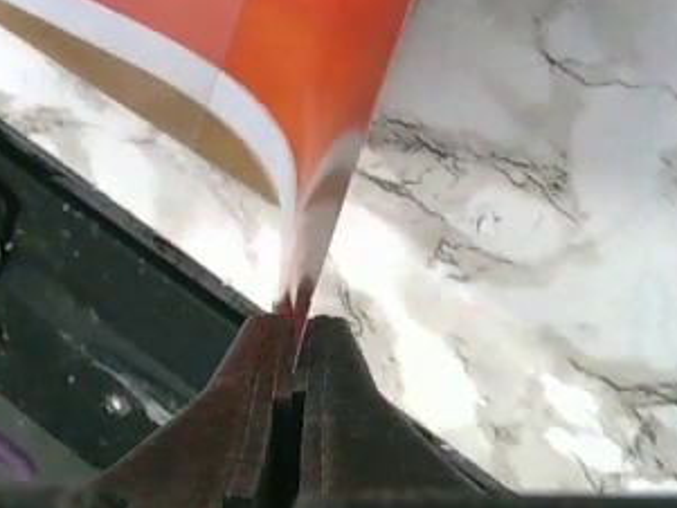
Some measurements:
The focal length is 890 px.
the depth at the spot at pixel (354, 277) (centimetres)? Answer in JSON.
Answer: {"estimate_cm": 34}
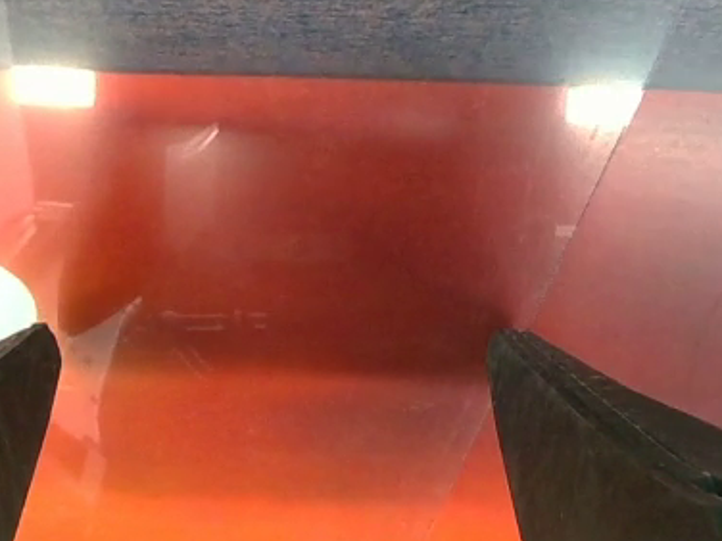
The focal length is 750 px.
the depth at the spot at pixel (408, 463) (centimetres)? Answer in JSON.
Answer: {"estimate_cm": 18}
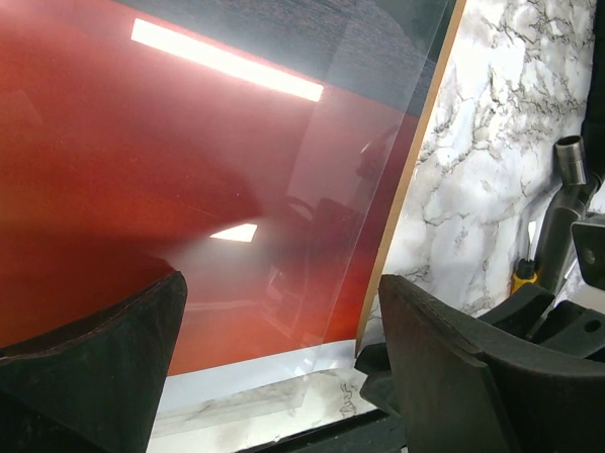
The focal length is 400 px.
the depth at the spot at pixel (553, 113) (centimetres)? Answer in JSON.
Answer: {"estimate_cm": 32}
